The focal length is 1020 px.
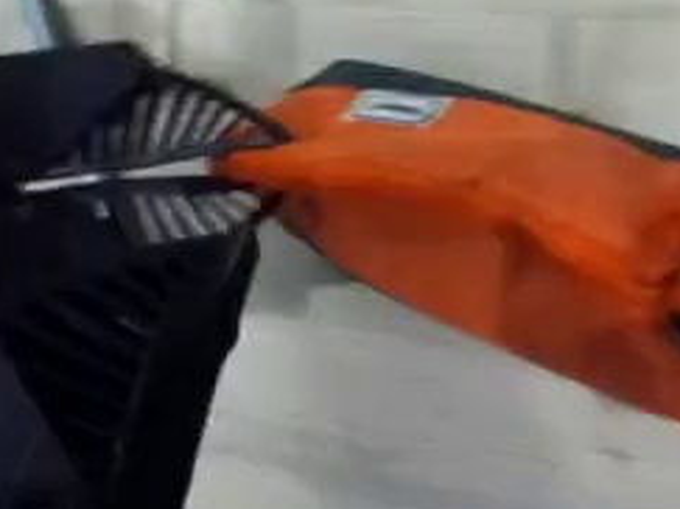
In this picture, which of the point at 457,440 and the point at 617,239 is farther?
the point at 457,440

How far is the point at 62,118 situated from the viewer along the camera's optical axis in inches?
13.35

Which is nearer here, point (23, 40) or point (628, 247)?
point (628, 247)

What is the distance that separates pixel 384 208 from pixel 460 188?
1.67 inches

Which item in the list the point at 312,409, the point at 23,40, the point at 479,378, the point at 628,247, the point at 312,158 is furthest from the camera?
the point at 23,40

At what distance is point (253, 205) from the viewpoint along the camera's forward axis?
36.7cm

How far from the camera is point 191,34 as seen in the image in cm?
48.1

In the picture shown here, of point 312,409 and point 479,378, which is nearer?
point 479,378

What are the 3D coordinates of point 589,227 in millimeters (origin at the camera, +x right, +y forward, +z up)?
(75, 302, 8)

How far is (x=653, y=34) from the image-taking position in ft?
1.240

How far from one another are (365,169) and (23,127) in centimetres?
10.8

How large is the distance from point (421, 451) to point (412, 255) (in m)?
0.102

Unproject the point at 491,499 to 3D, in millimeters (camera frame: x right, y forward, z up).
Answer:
(61, 413, -97)

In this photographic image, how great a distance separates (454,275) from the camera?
0.359 m

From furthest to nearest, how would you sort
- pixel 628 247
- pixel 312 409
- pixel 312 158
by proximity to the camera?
1. pixel 312 409
2. pixel 312 158
3. pixel 628 247

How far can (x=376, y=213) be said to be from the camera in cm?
36.1

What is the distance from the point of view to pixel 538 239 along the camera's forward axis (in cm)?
31.4

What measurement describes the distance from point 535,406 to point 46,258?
19.0cm

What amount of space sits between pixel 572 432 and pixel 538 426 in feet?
0.045

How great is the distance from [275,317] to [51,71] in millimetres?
162

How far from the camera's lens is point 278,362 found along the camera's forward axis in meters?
0.460

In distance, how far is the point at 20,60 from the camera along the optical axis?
0.339 metres

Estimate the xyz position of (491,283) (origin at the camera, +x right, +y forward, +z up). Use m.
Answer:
(0.052, 0.348, -0.010)
